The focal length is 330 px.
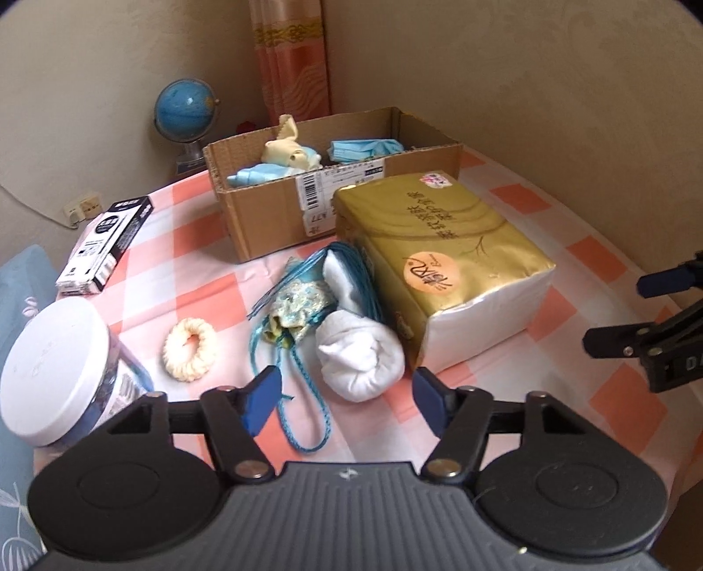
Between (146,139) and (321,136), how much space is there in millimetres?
983

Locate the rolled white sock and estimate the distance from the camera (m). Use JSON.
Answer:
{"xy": [360, 360], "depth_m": 0.162}

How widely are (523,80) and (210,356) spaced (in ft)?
1.451

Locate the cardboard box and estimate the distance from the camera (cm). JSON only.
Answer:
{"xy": [273, 220], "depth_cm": 24.8}

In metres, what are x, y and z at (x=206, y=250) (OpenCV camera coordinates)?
(-0.135, -0.043, 0.291)

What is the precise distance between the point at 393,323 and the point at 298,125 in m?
0.261

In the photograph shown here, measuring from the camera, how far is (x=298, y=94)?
0.724 meters

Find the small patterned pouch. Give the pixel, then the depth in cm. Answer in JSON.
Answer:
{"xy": [295, 312], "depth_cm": 20.1}

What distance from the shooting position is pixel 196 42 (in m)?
0.778

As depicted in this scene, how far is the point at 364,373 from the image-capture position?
16.5cm

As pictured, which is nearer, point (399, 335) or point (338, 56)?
point (399, 335)

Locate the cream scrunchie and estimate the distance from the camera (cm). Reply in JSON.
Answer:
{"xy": [191, 349], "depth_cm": 21.2}

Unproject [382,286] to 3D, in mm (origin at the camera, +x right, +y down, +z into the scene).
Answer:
(20, -5, 188)

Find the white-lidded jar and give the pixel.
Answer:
(57, 365)

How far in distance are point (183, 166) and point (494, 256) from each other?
3.458ft

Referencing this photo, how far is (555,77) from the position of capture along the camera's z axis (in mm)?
252

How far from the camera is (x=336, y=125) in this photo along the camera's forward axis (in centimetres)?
34.5

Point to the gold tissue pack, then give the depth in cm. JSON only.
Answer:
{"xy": [440, 268], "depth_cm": 16.5}

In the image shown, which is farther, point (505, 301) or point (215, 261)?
point (215, 261)

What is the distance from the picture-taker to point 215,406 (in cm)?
8.6

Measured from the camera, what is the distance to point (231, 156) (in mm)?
318

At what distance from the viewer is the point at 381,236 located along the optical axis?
0.187 metres

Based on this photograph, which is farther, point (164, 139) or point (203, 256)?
point (164, 139)
